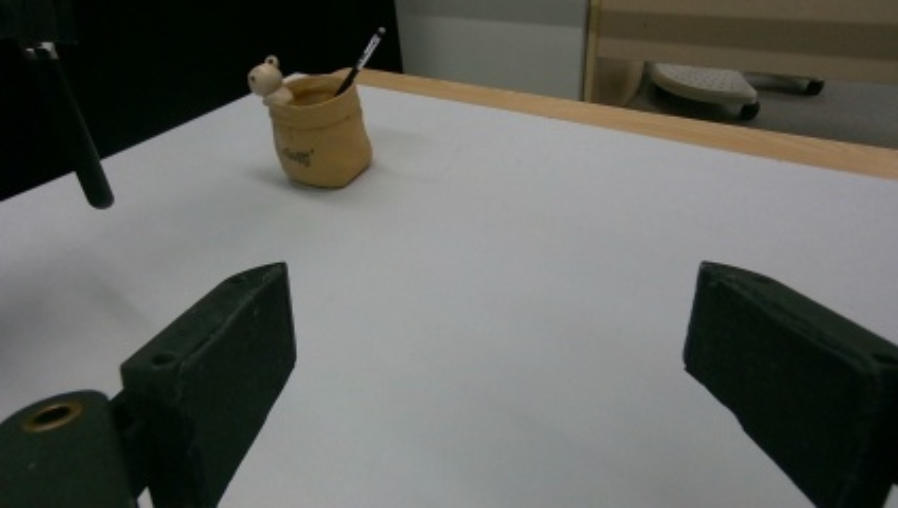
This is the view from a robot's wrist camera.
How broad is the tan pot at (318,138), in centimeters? 7.8
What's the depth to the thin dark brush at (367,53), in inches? 14.7
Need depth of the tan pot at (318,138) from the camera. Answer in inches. 14.7
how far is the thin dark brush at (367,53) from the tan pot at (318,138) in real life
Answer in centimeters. 7.9
